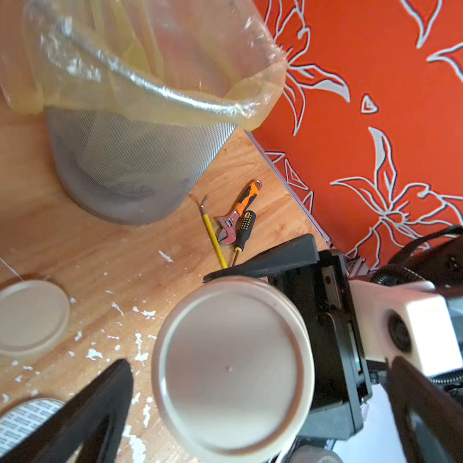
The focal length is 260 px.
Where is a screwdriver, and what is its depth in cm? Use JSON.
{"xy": [246, 220], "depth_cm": 55.2}
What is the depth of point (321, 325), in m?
0.18
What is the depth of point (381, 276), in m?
0.20
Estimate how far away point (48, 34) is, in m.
0.18
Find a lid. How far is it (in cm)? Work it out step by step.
Location: (234, 370)
Edge pixels: (152, 369), (313, 369)
Apparent size = 313 − 152 = 161 px
Real size ≈ 7.0 cm
Distance = focal length × real size ÷ apparent size = 260 × 7.0 ÷ 161 = 11.3 cm
